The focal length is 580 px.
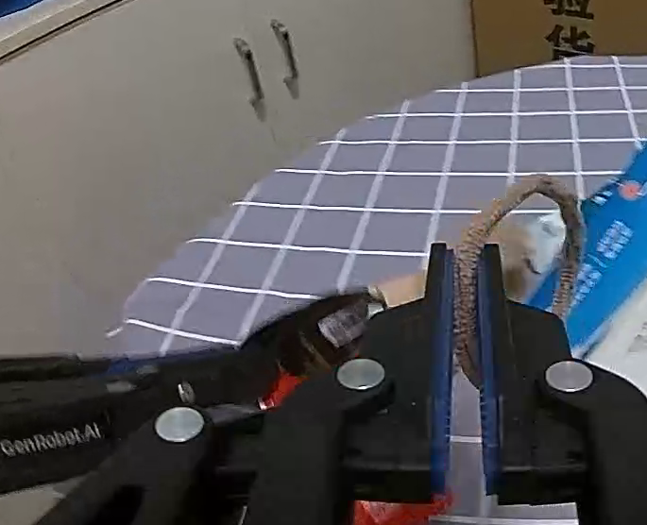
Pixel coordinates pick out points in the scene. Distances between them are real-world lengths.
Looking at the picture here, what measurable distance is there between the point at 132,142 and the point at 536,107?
1.826 ft

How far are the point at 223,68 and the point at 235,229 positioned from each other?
525 mm

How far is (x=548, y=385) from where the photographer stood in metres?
0.078

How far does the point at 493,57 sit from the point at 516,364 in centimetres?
115.7

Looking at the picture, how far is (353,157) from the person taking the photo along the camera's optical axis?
1.196ft

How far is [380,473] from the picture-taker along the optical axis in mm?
73

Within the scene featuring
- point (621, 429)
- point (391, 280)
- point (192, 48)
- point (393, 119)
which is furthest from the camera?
point (192, 48)

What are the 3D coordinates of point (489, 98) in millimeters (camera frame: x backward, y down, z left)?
(-381, -113, -115)

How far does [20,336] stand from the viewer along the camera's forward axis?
73.5 cm

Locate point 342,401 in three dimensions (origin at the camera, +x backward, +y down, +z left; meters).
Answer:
(-0.081, 0.020, -0.002)

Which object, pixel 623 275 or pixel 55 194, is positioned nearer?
pixel 623 275

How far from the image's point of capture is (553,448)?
71 millimetres

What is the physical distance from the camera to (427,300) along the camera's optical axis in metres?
0.104

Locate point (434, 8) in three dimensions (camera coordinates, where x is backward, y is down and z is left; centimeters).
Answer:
(-101.4, -48.1, -20.3)

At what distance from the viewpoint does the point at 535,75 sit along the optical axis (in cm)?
39.0

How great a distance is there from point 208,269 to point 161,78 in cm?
50.4

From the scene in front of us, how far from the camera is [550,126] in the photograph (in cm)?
34.2

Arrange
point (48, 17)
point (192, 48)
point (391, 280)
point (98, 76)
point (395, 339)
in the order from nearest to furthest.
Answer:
1. point (395, 339)
2. point (391, 280)
3. point (48, 17)
4. point (98, 76)
5. point (192, 48)

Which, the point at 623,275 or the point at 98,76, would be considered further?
the point at 98,76

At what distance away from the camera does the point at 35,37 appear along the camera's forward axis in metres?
0.594

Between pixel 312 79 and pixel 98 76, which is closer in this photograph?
pixel 98 76

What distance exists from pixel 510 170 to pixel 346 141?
11.4cm

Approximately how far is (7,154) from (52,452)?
24.79 inches
